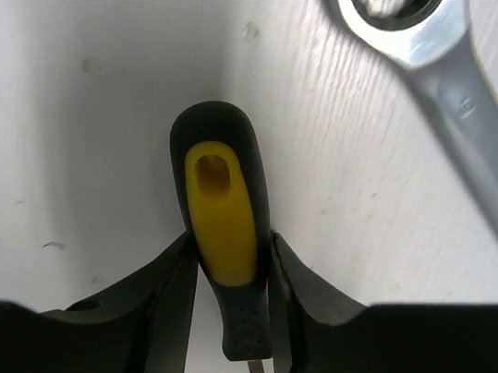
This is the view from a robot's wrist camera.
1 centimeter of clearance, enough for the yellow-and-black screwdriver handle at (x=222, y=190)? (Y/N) N
